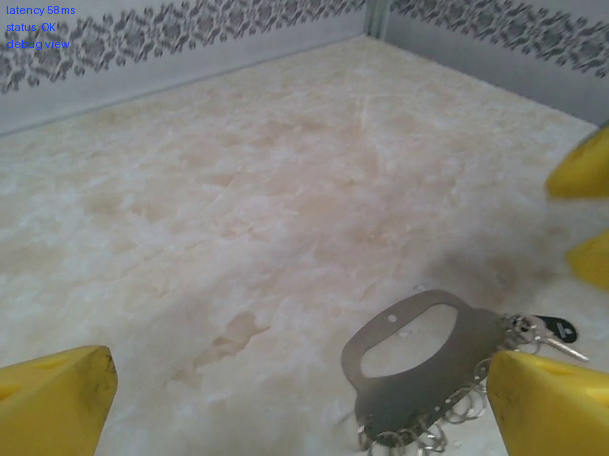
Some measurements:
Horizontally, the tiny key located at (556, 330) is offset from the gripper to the right.
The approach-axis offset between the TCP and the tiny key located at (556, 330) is 16.5 cm.
